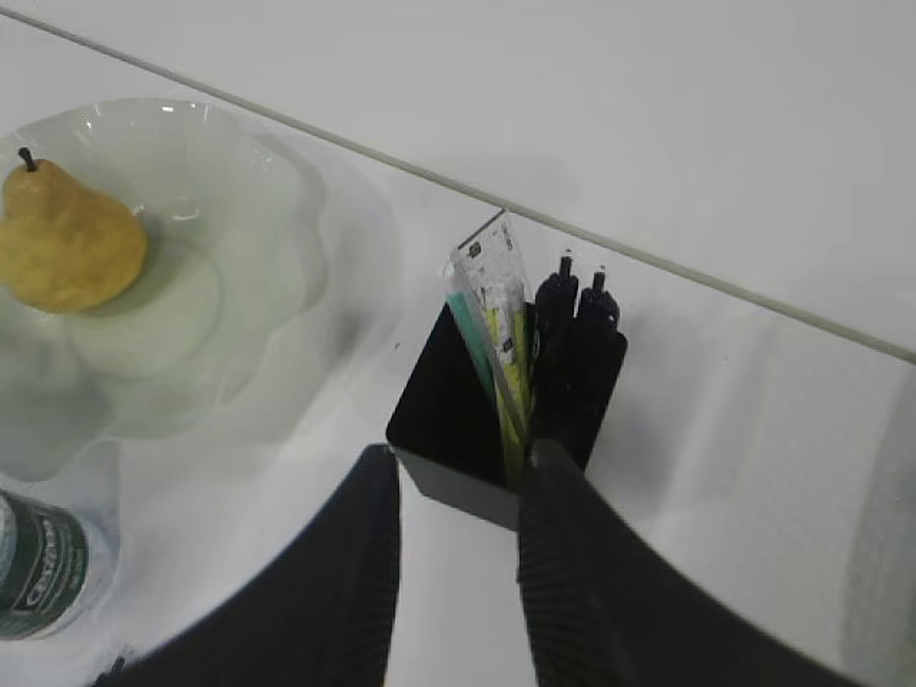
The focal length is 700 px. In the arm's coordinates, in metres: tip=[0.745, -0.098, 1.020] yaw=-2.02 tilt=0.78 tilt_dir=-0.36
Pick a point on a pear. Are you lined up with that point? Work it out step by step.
Pear: at (72, 244)
Spot straight below the gripper: (488, 535)
Offset right in the image ~ -0.215 m
Offset up in the image ~ 0.148 m
Image right, in the arm's axes = (cos(yaw), sin(yaw)) = (cos(-2.02), sin(-2.02)) = (-0.434, -0.901)
Image up, in the arm's axes = (-sin(yaw), cos(yaw)) = (0.901, -0.434)
Move = offset right * image right + offset up * image up = -0.215 * (-0.434, -0.901) + 0.148 * (0.901, -0.434) = (0.227, 0.129) m
Goal = tip + move = (0.745, -0.098) + (0.227, 0.129) = (0.972, 0.031) m
Length of the move = sqrt(0.227**2 + 0.129**2) = 0.261 m
Lined up (within 0.02 m)? 0.261 >= 0.02, so no
